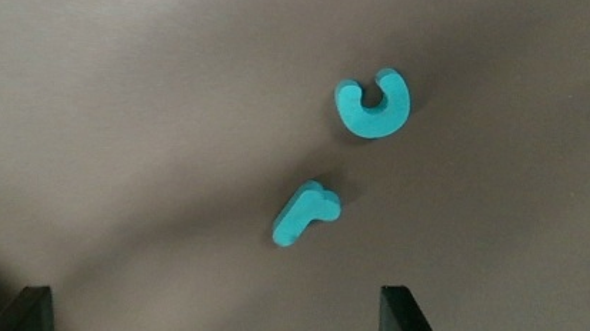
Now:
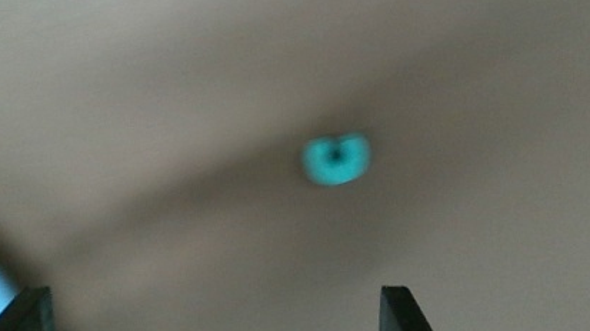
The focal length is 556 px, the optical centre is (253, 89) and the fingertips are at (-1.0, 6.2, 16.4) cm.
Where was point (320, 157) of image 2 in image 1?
[355, 102]
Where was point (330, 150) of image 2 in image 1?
[364, 92]
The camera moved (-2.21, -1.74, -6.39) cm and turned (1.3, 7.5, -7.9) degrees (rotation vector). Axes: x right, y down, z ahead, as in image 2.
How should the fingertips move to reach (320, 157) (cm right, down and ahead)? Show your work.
Same point in image 1: (355, 102)
Lens distortion: small
Corrected for the turn = (355, 102) rotated by (-1.3, -7.5, 7.9) degrees = (278, 123)
Parallax in x = 278 - 320 = -42 px
Pixels from centre = 278 - 253 = 25 px
Depth = (focal length * move right - pixels from centre * move ahead) / parallax = (556 * (-2.21) - 25 * (-6.39)) / (-42) = (-1228.76 - (-159.75)) / (-42) = -1069.01 / (-42) = 25.5 cm
Right of the camera = (x - centre x) * depth / focal length = (320 - 253) * 25.5 / 556 = 3.1 cm
Down from the camera = (y - centre y) * depth / focal length = (157 - 89) * 25.5 / 556 = 3.1 cm
Offset = (right, down, depth) - fingertips = (3.1, 3.1, 25.5) - (-1.0, 6.2, 16.4) = (4.1, -3.1, 9.1) cm
Between the fingers? no
